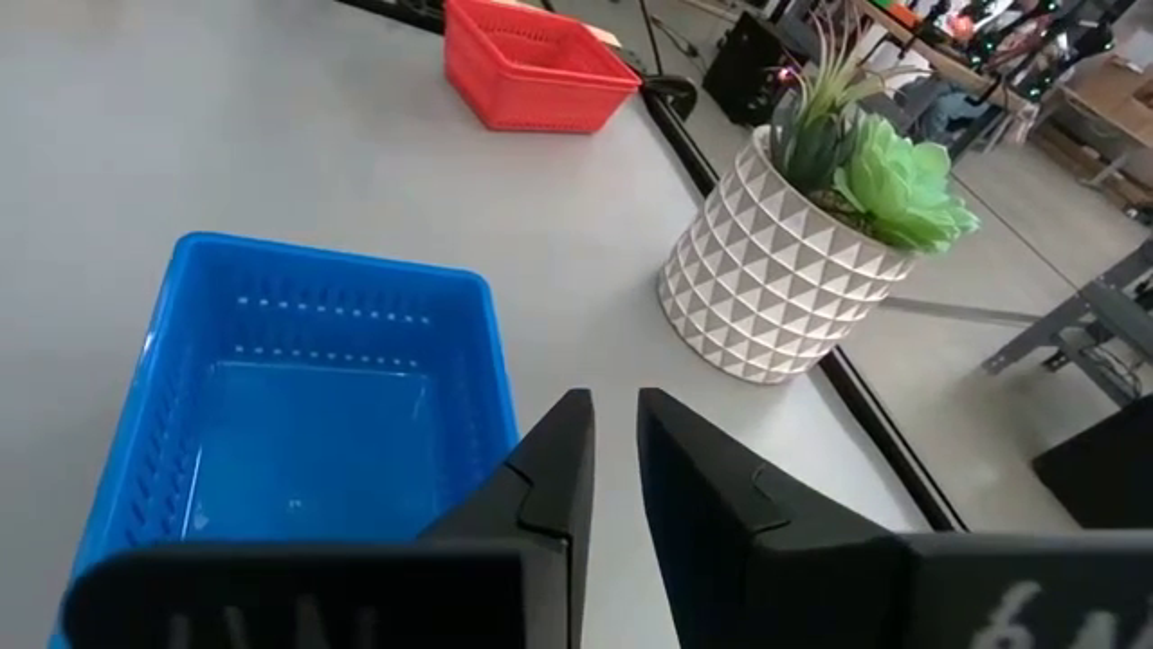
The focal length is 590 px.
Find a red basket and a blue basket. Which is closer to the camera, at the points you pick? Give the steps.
Red basket: pixel (537, 78), depth ≈ 45.0 cm
Blue basket: pixel (317, 424), depth ≈ 23.7 cm
Comparison: 23.7 < 45.0
Closer: blue basket
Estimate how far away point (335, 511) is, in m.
0.218
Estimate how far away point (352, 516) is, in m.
0.218
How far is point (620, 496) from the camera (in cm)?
28.3
